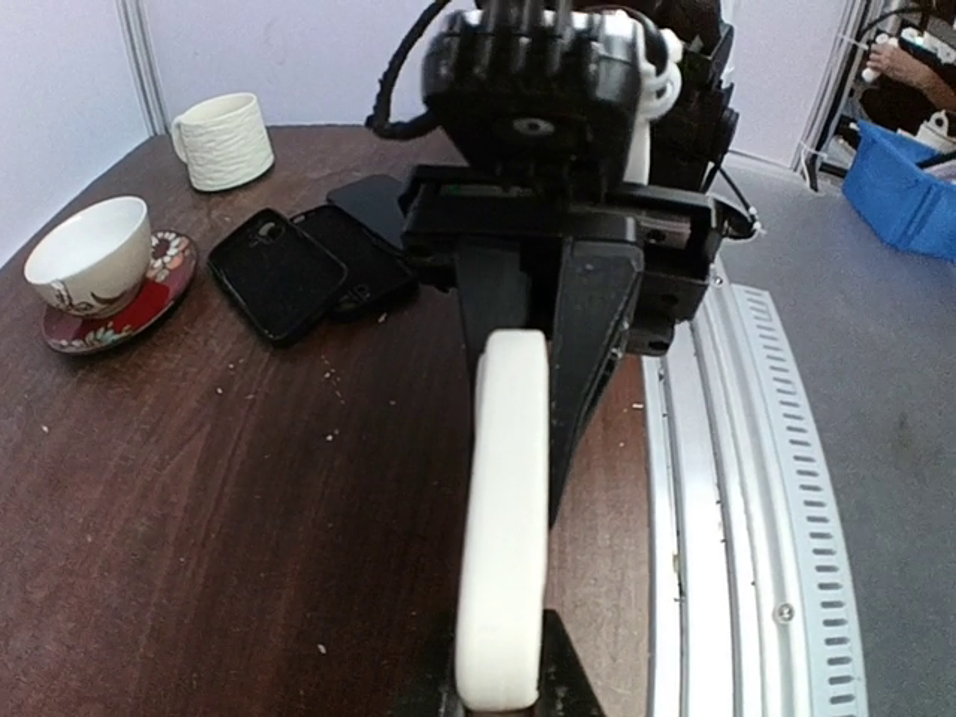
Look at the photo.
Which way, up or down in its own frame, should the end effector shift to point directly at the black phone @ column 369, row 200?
up
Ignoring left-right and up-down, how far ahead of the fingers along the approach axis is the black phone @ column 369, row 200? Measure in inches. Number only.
16.1
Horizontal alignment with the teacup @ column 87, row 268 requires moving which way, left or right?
left
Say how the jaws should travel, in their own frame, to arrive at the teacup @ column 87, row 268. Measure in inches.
left by 11.4, up by 1.7 and forward by 8.3
